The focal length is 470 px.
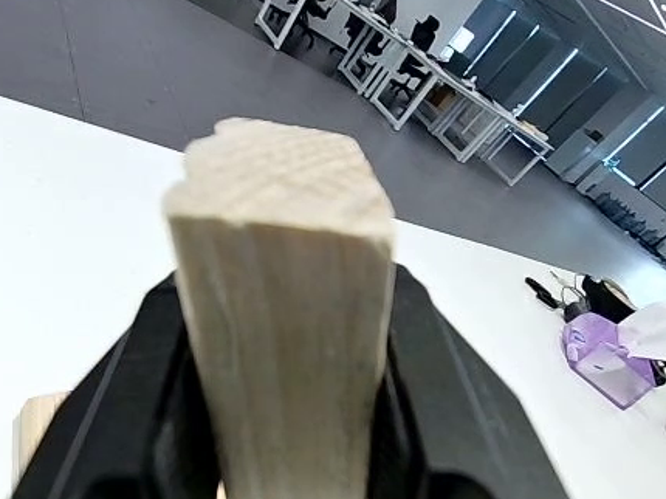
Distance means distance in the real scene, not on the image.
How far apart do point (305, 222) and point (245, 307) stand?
0.01 meters

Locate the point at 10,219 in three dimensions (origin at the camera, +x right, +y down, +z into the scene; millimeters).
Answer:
(-219, -20, 312)

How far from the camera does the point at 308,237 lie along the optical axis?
0.178 ft

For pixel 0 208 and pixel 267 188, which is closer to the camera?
pixel 267 188

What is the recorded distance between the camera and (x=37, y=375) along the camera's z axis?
24.9 cm

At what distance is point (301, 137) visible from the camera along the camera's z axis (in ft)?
0.27

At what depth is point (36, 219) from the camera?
0.33 metres

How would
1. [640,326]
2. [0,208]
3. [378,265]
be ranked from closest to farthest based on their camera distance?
1. [378,265]
2. [0,208]
3. [640,326]

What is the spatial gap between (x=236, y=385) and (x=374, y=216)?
0.03 metres

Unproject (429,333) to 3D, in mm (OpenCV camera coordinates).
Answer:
(14, 12, 67)

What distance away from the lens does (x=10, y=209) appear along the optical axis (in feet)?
1.04

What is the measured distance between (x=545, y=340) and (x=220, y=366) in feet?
2.73

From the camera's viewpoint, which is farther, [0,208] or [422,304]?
[0,208]

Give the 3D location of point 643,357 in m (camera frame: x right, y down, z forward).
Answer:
(0.477, 0.166, 0.739)

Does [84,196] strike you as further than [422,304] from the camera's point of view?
Yes

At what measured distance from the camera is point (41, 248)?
0.31 metres

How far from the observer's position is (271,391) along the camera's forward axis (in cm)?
6.2

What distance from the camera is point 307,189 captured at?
0.203ft

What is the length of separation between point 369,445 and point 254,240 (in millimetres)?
35

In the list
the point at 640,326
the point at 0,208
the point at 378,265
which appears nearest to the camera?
the point at 378,265

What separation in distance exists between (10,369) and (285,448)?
0.793 feet

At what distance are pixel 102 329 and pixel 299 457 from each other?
26.9cm

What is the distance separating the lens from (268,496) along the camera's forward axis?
0.238ft
